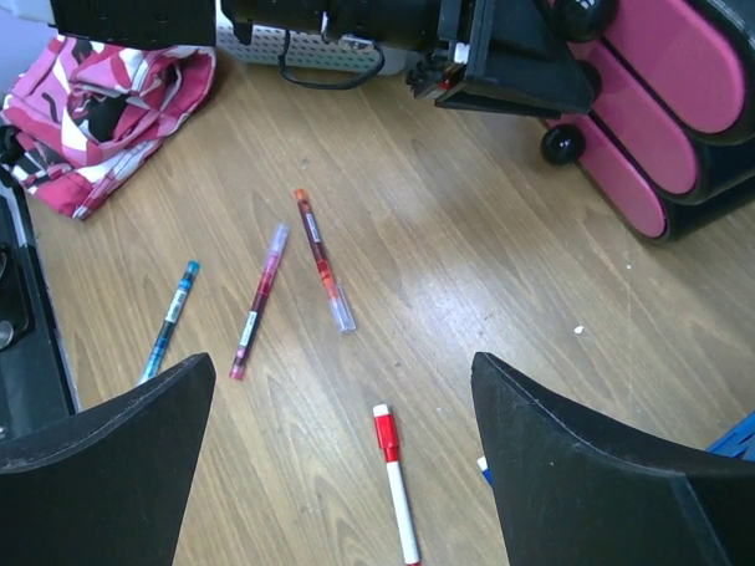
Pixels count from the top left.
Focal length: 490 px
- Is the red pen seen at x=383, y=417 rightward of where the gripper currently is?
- yes
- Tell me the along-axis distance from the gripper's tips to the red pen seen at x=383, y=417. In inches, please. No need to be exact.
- 3 inches
